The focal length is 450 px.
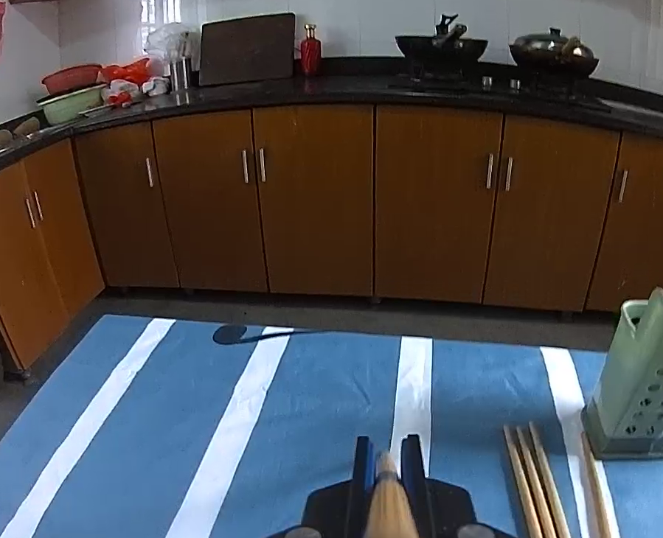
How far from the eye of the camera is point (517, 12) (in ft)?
5.00

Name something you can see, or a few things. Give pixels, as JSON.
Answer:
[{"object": "wooden chopstick", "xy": [390, 523]}]

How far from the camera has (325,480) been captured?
0.28 metres

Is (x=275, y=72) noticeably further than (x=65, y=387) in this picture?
Yes

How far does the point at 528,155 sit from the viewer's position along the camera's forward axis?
125.6 centimetres

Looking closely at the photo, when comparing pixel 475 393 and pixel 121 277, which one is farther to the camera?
pixel 121 277

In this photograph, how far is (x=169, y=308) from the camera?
171.9cm

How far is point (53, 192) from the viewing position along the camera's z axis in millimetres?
1456

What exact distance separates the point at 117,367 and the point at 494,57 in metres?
1.78

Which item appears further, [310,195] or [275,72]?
[275,72]

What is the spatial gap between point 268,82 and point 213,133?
41.2 cm

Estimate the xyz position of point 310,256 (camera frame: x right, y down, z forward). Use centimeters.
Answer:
(-7.4, -4.3, 156.6)

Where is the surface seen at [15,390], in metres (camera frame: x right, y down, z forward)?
(-1.139, 0.369, 1.277)

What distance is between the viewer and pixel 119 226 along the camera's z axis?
1.66 m

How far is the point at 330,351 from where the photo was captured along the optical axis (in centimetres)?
40.5

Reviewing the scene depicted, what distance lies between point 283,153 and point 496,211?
696 mm

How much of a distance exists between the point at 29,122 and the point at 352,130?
1609mm

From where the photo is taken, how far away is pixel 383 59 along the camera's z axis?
171.3 cm
